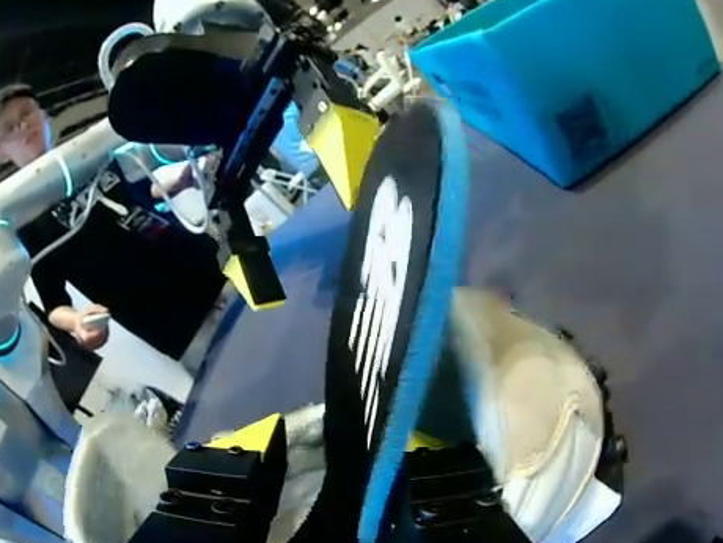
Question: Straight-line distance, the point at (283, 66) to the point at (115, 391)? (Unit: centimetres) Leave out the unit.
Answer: 307.9

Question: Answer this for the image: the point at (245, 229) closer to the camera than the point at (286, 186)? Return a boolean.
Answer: true

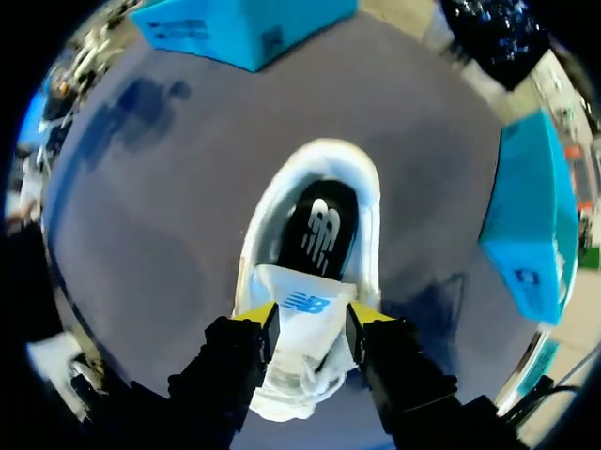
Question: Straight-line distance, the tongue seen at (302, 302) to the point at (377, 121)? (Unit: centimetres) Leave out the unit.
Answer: 22.5

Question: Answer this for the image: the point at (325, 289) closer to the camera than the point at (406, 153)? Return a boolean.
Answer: true

